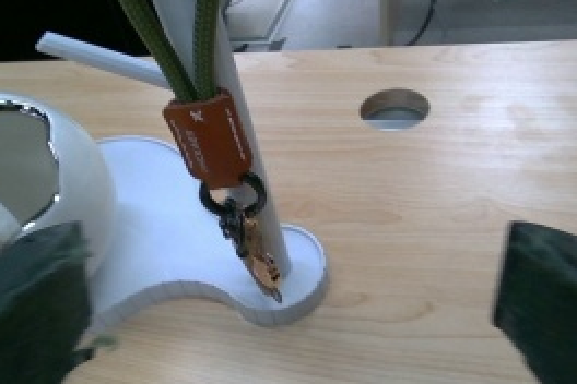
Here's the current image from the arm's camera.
Q1. Panning which way, left or right, would be sensible if you want the white stand at x=171, y=260 centred in the shot?
[A] right
[B] left
A1. B

Q2. To slide the white stand at x=171, y=260 to the nearest side edge of the photo, which way should it move, right or left?
[A] left
[B] right
A2. A

